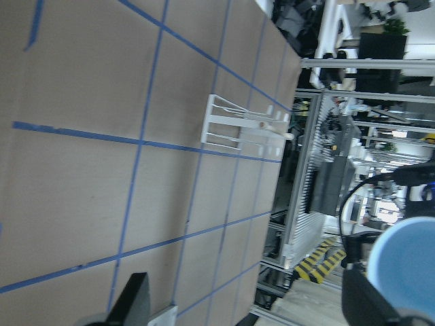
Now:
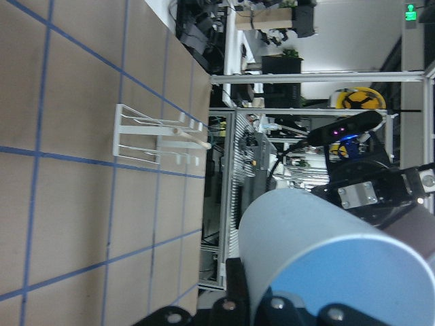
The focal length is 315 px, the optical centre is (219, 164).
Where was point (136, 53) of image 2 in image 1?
[232, 43]
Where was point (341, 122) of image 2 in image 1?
moved
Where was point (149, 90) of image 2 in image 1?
[240, 79]
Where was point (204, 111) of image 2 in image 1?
[290, 95]
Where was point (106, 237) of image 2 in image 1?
[186, 215]
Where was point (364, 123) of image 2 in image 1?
moved
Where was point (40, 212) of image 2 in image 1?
[138, 192]
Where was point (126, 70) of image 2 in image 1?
[221, 62]
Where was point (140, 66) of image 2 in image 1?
[234, 56]
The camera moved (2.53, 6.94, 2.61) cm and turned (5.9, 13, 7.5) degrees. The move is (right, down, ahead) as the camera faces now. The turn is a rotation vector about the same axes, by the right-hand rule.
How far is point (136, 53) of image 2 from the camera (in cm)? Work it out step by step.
In image 1: (232, 43)
Lens distortion: small
Corrected for the turn = (232, 43) rotated by (-5.9, -13, -7.5) degrees = (147, 81)
Parallax in y = 81 − 53 = 28 px
Pixels from centre = 81 − 164 = -83 px
Depth = (focal length × move down − pixels from centre × move ahead) ÷ parallax = (315 × 6.94 − (-83) × 2.61) ÷ 28 = (2186.1 − (-216.63)) ÷ 28 = 2402.73 ÷ 28 = 85.8 cm
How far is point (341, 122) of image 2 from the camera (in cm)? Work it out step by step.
In image 1: it moved, so can't triangulate
Depth by eye ≈ 37.6 cm
